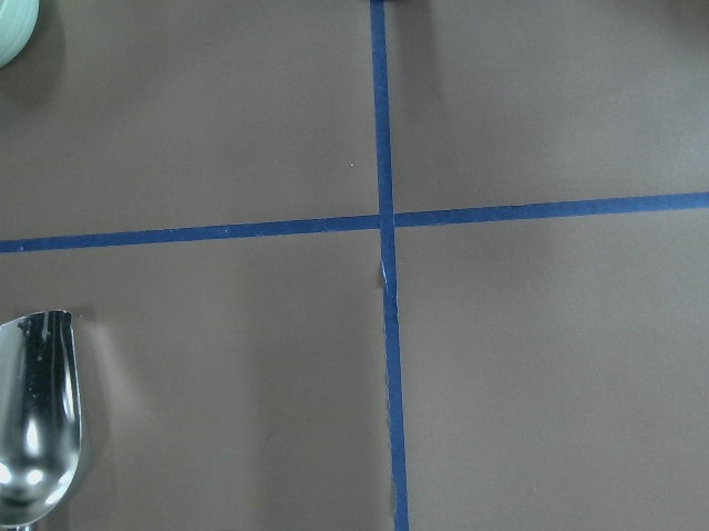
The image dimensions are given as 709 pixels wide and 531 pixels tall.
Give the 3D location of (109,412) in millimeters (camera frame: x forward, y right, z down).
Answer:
(391, -189, 114)

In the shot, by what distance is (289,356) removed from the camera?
1.215ft

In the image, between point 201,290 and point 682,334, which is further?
point 201,290

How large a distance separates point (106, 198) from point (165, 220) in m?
0.051

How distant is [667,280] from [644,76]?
0.136m

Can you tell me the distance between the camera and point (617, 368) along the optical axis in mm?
339

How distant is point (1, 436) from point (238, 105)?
29.9 centimetres

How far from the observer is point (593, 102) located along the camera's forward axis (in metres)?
0.345

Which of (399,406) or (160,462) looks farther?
(160,462)

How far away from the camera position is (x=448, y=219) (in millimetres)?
357

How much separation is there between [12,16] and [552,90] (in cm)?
37.7

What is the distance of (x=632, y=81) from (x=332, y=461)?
33.2cm

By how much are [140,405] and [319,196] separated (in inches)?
8.20

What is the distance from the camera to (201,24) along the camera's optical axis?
38.5 cm

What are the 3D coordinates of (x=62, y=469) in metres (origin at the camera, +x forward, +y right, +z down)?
(0.377, -0.216, 0.152)

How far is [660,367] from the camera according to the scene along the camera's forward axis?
0.335 metres

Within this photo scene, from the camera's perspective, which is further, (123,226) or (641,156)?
(123,226)

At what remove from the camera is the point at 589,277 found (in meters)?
0.343

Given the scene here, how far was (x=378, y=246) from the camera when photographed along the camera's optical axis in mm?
363

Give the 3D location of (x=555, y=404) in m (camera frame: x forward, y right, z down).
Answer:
(0.344, 0.134, 0.094)

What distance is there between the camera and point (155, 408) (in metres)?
0.385
